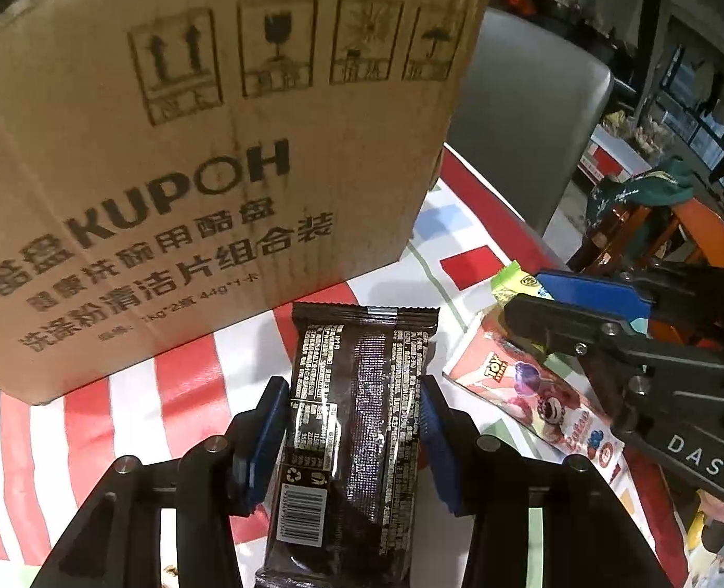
> What is the distance between the camera and the pink Toy Story snack packet @ (527, 396)? No need to be exact.
5 inches
> What is the distance between the camera and the spot at pixel (244, 255)? No need to be exact.
4 inches
> What is the distance between the camera and the dark brown snack bar @ (350, 417)? No need to be exact.
4 inches
> What is the distance between the camera and the green packet @ (511, 281)? No need to be exact.
5 inches
> What is the distance between the camera and the spot at pixel (460, 419)? No need to be exact.
4 inches
> What is the distance between the camera and the spot at pixel (384, 137)? No need to be exact.
4 inches
> What is the distance between the camera and the spot at pixel (560, 339)? No need to be exact.
4 inches
> depth check: the cardboard box @ (189, 146) vs the spot at pixel (445, 376), which is farther
The spot at pixel (445, 376)
